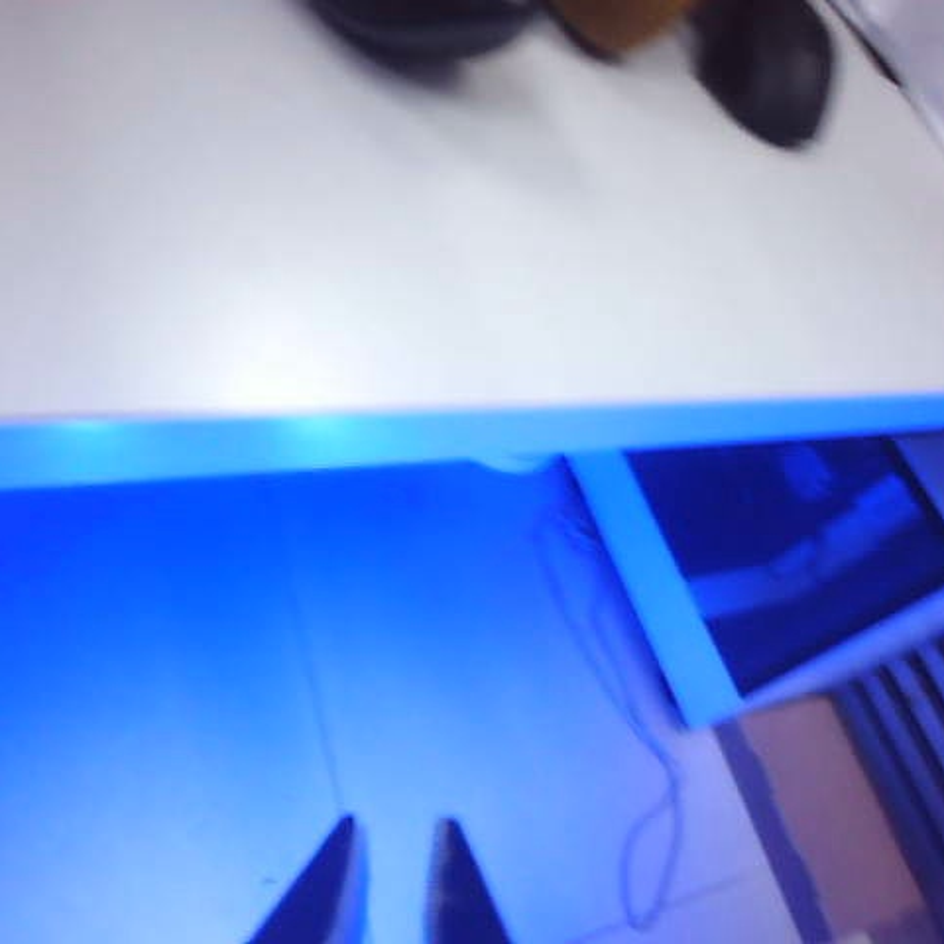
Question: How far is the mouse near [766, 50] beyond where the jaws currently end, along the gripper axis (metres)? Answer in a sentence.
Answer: In the gripper's forward direction, the gap from the tips to the mouse near [766, 50] measures 0.358 metres.

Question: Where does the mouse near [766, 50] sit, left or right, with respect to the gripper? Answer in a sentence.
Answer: The side of the gripper that the mouse near [766, 50] is on is the right.

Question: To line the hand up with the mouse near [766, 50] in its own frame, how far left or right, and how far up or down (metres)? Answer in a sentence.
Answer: In the tool frame, pointing the fingers straight at the mouse near [766, 50] calls for a shift of 0.124 metres to the right and 0.052 metres up.

